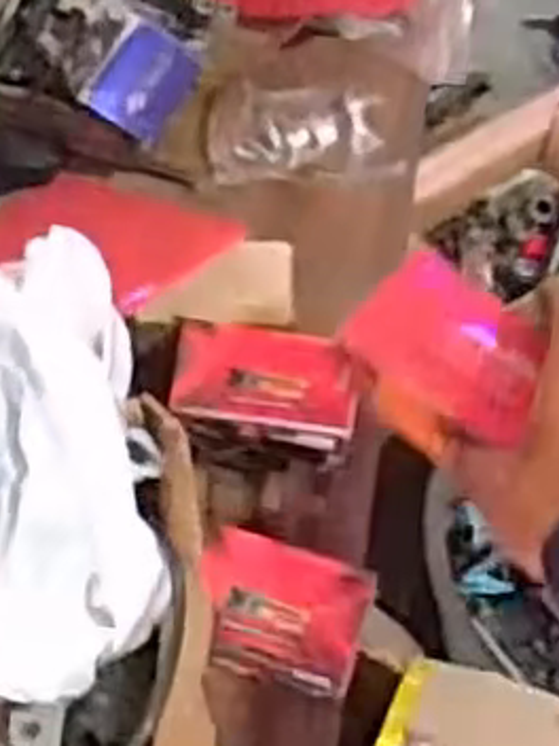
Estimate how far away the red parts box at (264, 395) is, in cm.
77.5
